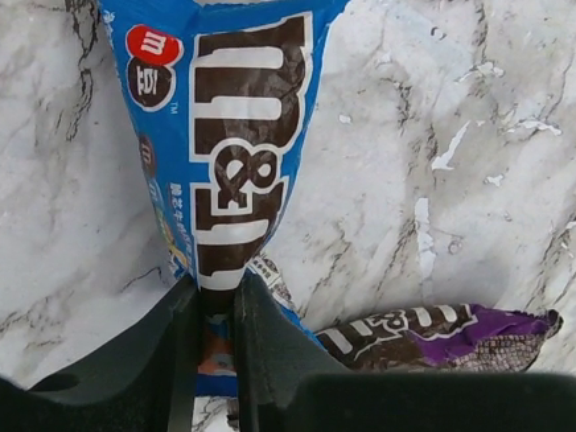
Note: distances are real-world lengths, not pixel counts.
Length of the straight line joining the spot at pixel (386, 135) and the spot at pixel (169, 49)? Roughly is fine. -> roughly 9 centimetres
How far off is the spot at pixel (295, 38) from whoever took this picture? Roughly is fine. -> roughly 12 centimetres
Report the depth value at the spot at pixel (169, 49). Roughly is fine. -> roughly 12 centimetres
